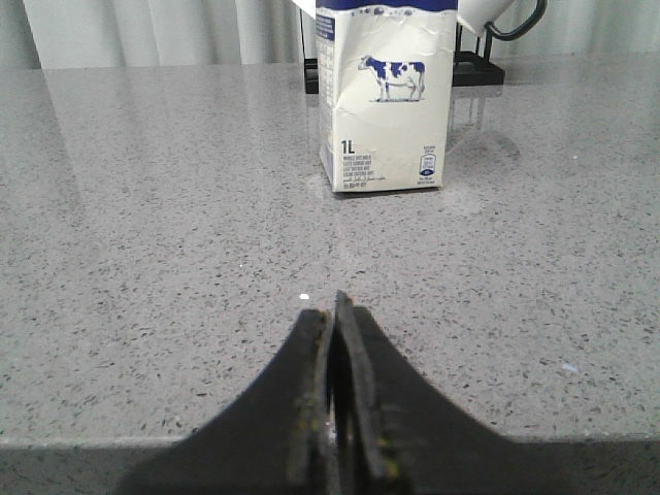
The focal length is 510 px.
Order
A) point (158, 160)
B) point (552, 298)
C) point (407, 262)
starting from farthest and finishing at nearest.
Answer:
point (158, 160) > point (407, 262) > point (552, 298)

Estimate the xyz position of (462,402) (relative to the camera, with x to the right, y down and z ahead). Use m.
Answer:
(0.046, 0.061, 0.179)

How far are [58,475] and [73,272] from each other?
113 millimetres

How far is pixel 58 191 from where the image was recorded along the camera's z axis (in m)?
0.35

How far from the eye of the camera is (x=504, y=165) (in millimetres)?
369

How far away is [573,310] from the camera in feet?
0.73

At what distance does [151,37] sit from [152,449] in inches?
26.24

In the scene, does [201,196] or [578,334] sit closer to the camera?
[578,334]

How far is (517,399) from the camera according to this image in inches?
7.06

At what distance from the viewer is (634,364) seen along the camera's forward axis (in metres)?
0.19

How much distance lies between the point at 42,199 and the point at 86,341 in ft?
0.55

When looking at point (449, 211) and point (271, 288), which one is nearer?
point (271, 288)

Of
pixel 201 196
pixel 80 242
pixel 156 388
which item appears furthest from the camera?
pixel 201 196

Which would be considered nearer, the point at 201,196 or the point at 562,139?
the point at 201,196

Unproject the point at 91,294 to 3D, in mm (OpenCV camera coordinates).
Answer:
(-113, 32, 243)

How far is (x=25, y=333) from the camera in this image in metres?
0.22

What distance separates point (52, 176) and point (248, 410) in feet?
1.19

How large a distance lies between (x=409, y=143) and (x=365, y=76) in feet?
0.16

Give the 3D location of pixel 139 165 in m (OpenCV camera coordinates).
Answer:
(-0.146, -0.047, 0.390)

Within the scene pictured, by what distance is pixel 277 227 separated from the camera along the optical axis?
29.6 centimetres

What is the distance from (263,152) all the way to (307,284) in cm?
19.2

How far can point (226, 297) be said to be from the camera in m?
0.24

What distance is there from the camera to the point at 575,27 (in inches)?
28.21
